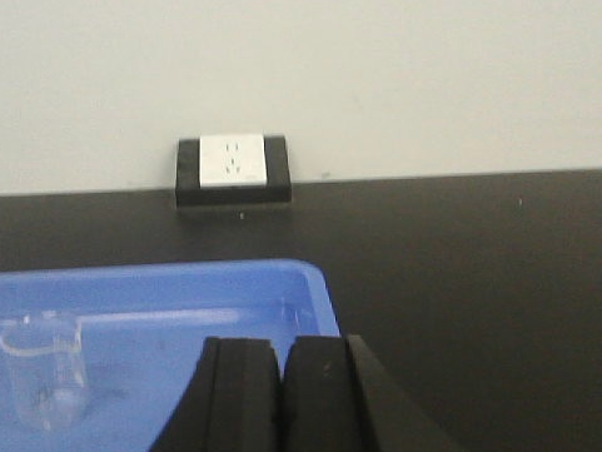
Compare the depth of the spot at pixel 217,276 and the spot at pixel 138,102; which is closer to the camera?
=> The spot at pixel 217,276.
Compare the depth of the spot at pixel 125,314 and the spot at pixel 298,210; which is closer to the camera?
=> The spot at pixel 125,314.
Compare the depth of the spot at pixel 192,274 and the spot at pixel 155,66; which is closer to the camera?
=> The spot at pixel 192,274.
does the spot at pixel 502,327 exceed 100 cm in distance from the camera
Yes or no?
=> No.
